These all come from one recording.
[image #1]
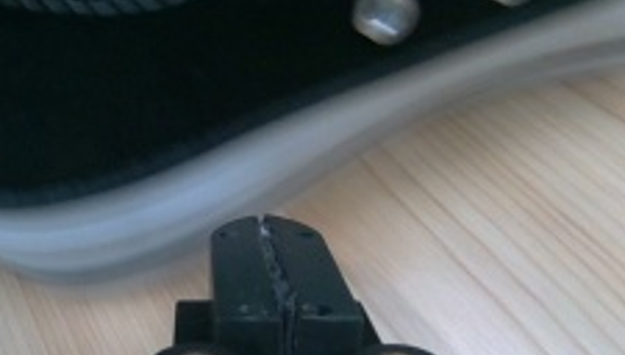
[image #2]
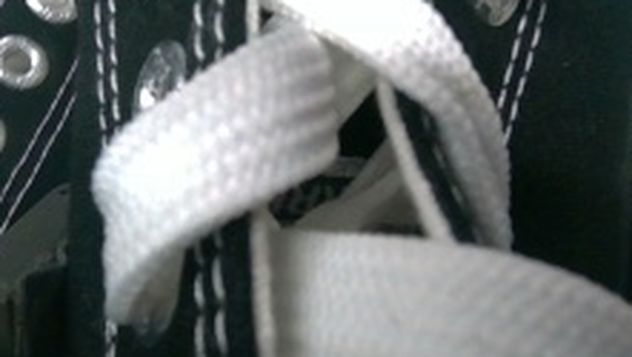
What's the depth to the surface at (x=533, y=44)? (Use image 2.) approximately 3 inches
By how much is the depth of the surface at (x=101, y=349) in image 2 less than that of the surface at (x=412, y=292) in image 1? 2 inches
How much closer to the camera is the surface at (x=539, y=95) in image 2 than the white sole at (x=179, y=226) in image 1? 2 inches
